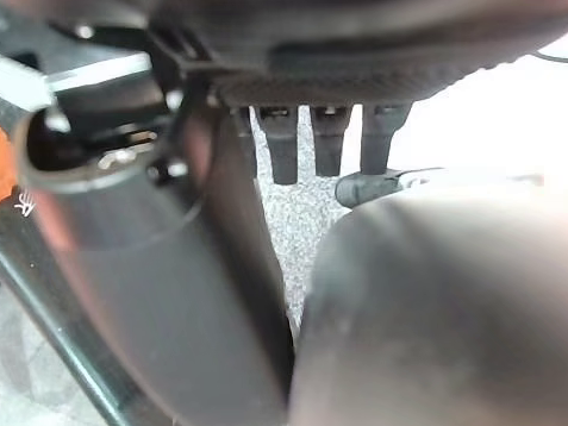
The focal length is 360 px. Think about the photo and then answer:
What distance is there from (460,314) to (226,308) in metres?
0.059

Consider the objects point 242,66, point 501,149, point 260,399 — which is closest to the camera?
point 242,66

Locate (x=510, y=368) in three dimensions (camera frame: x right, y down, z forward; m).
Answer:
(0.045, 0.031, 0.071)

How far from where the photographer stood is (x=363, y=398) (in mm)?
73

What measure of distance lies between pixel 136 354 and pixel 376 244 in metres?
0.080

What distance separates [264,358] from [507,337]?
5.3 cm

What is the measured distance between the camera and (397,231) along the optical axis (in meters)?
0.121

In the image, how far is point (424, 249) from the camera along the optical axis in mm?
109

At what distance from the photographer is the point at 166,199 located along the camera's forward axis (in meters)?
0.044

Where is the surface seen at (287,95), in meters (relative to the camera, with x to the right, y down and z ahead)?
(0.001, -0.022, 0.066)

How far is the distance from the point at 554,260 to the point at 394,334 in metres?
0.054

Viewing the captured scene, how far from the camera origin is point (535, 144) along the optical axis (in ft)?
1.686

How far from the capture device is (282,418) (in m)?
0.078

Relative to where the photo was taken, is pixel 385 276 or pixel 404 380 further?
pixel 385 276

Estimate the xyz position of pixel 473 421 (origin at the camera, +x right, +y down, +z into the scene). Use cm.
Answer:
(3.5, 3.8, 6.6)

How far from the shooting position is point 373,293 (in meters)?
0.098

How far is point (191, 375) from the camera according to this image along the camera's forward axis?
6.3 centimetres

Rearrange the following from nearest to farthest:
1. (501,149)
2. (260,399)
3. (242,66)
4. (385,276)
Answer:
(242,66) → (260,399) → (385,276) → (501,149)

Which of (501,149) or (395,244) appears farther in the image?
(501,149)

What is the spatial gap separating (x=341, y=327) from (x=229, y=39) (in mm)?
72

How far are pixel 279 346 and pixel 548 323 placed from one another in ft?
0.205

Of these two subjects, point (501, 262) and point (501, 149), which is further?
point (501, 149)

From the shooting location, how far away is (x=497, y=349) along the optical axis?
7.4cm
